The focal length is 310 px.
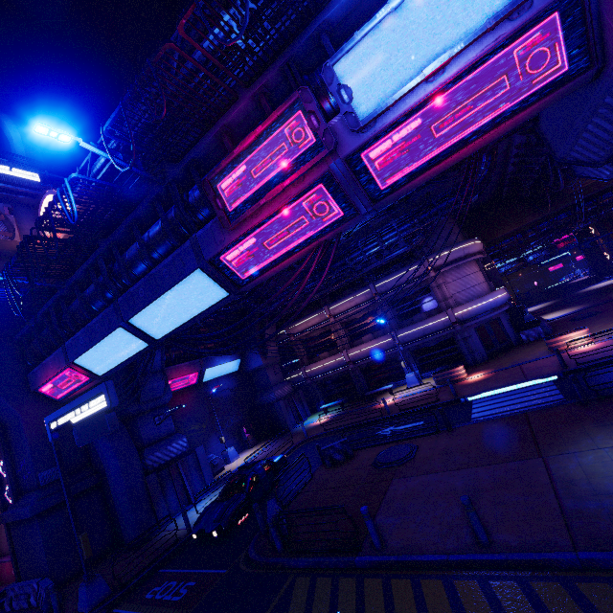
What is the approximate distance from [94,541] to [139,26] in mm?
60238

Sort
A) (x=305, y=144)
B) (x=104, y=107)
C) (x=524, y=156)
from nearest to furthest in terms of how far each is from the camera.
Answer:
1. (x=305, y=144)
2. (x=524, y=156)
3. (x=104, y=107)

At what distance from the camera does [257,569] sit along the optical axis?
9914mm

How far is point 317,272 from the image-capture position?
21859 millimetres

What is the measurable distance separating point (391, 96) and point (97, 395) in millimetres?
12259

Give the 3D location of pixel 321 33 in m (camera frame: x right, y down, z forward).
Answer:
(0.34, -6.28, 7.04)

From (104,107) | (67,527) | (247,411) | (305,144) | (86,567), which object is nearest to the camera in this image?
(305,144)

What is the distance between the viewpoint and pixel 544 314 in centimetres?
3369

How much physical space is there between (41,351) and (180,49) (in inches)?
641

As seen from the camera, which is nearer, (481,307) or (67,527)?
(67,527)

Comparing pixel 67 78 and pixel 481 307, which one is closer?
pixel 481 307

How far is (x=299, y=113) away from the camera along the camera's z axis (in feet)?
23.2

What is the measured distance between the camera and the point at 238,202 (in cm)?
828

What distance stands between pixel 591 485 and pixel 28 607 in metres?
21.9

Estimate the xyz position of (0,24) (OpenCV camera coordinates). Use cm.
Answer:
(-4122, -3799, 4128)

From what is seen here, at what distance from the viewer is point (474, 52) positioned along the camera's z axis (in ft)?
18.7

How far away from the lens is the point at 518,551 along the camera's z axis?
6.53 meters

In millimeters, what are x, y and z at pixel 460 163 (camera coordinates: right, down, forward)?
(4020, -3745, 8016)

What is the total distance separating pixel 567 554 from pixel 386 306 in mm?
21844

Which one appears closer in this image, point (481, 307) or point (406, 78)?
point (406, 78)

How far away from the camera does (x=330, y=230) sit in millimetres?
8461

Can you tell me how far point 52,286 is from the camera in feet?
43.6

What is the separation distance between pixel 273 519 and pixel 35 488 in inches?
544
